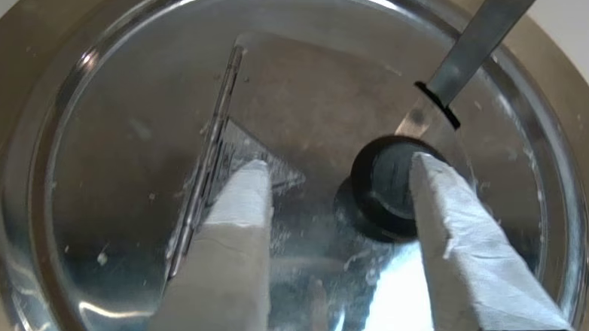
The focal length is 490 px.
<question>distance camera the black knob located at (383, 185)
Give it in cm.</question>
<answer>About 19.1 cm.</answer>
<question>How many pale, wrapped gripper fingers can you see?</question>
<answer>Two fingers</answer>
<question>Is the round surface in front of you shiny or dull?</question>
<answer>Shiny</answer>
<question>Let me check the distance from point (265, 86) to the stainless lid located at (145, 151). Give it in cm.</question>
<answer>About 6.2 cm.</answer>
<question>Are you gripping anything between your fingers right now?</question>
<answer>No, my fingers are open and nothing is gripped between them.</answer>
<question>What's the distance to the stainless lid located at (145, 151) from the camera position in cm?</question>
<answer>About 20.5 cm.</answer>
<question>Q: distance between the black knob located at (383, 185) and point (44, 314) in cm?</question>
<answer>About 13.2 cm.</answer>
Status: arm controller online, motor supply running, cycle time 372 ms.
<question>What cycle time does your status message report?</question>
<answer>The reported cycle time is 372 ms.</answer>
